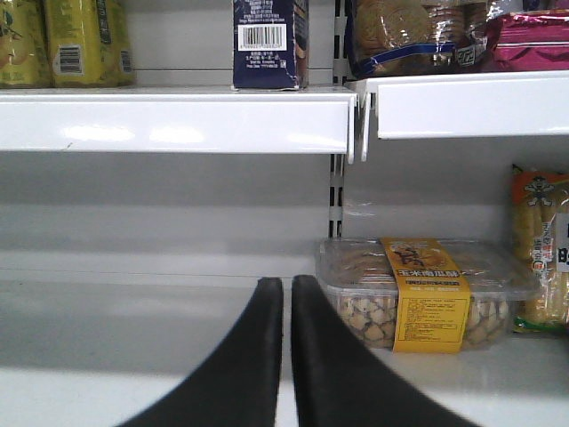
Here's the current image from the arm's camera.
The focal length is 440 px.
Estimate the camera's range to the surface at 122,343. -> 0.535 m
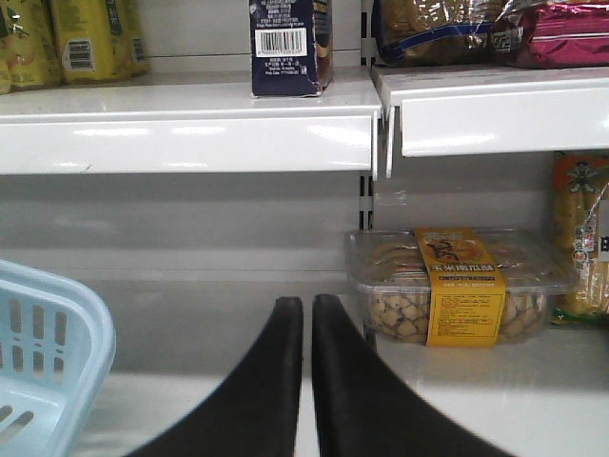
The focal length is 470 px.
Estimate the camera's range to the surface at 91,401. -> 0.296 m
